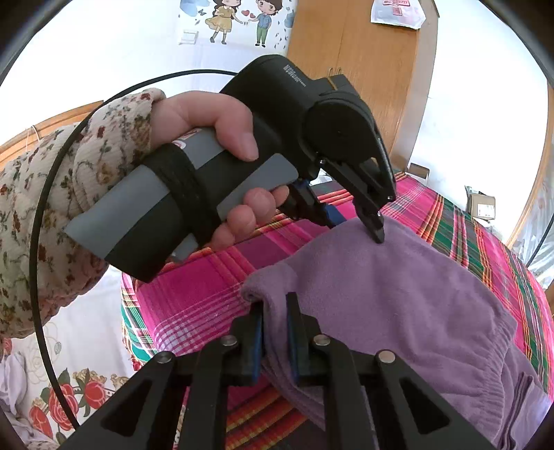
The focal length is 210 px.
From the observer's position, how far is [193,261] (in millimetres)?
174

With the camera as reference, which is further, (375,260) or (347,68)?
(347,68)

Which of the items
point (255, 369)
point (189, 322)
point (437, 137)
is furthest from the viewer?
point (437, 137)

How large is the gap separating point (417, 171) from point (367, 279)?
4.680 ft

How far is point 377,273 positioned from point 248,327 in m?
0.11

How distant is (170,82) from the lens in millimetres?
713

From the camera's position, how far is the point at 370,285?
0.460ft

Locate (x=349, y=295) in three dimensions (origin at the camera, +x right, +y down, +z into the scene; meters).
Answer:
(0.049, 0.035, 0.133)

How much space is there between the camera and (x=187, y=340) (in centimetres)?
11.9

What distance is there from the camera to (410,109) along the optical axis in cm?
67.8

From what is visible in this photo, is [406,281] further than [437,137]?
No

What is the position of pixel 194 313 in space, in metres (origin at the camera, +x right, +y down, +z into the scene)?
(-0.056, 0.049, 0.136)

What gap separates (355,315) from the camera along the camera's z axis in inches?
4.85

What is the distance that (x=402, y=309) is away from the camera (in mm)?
123

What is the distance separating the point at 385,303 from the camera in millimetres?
128

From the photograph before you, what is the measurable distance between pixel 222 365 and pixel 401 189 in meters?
0.54

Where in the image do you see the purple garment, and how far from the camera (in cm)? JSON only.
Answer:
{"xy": [398, 305], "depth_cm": 12.6}

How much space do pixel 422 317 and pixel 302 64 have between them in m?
1.34
